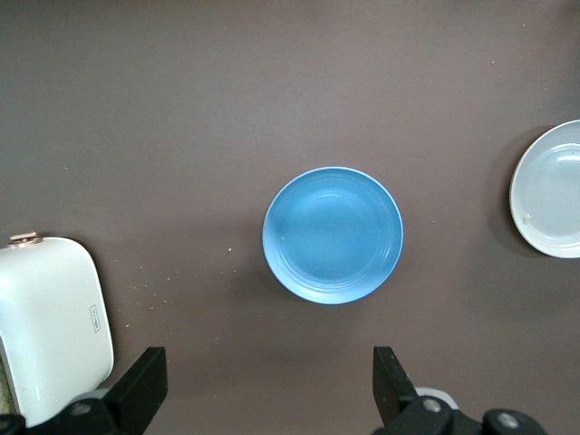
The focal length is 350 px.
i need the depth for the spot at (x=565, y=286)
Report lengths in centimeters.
Roughly 54.3 cm from the viewpoint.
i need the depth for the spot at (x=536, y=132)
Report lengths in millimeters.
It's roughly 503 mm from the lens.
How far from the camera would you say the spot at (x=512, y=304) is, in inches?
That's 21.5 in.
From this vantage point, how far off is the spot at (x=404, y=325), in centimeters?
Roughly 54.7 cm from the viewpoint.
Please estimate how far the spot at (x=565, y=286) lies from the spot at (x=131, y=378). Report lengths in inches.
Approximately 25.3 in.
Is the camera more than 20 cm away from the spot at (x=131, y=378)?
no
